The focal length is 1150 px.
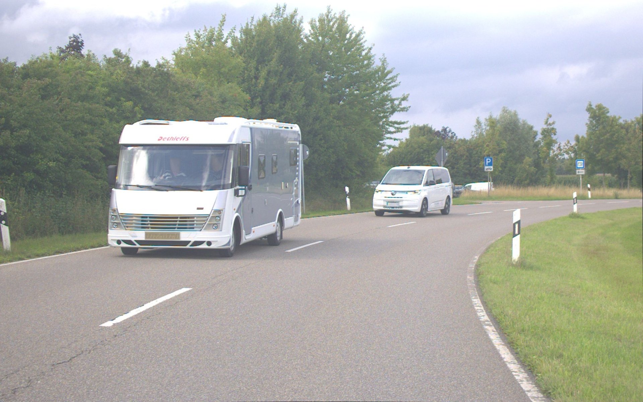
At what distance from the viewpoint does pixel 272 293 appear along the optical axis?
583 inches

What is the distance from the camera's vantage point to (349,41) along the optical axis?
55.4 m

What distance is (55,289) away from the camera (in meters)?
14.8

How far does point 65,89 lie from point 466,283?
18.3 m

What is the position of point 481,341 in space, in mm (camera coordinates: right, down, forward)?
(1546, 1375, 10969)

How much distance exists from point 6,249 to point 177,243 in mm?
3063

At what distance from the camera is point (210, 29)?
5437cm

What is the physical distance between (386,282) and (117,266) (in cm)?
462

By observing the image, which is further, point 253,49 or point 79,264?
point 253,49

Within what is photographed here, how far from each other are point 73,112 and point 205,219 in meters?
10.6

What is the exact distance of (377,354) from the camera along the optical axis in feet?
32.6

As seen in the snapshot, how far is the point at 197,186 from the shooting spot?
845 inches

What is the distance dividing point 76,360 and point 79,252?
40.8 ft

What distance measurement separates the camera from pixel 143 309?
12.8m

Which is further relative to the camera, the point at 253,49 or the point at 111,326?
the point at 253,49

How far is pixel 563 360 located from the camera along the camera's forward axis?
958 centimetres

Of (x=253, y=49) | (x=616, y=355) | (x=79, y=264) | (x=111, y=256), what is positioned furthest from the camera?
(x=253, y=49)

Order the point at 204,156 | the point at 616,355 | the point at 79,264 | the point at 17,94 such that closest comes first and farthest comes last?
1. the point at 616,355
2. the point at 79,264
3. the point at 204,156
4. the point at 17,94

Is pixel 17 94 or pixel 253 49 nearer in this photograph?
pixel 17 94

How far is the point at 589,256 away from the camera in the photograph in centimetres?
2442

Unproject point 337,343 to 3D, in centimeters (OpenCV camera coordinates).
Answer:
(17, 134, 1056)

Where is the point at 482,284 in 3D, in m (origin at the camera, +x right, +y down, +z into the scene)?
(2.39, 1.27, 16.84)

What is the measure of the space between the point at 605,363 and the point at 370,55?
48.1 meters
